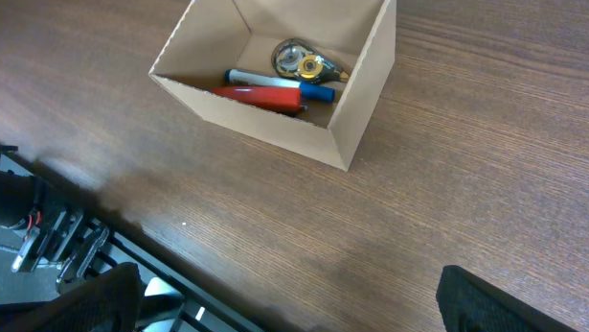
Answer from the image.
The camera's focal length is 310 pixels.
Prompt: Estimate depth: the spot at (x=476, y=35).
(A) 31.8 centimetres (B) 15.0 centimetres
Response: A

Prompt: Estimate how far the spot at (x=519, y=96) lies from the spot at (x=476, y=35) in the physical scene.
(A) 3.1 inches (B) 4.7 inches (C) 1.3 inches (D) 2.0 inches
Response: A

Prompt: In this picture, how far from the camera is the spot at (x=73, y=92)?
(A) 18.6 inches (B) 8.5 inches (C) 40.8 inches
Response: A

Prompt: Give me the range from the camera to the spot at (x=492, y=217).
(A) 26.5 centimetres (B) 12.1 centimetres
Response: A

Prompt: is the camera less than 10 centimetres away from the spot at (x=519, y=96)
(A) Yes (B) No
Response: B

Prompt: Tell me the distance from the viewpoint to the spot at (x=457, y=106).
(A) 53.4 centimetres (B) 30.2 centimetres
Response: B

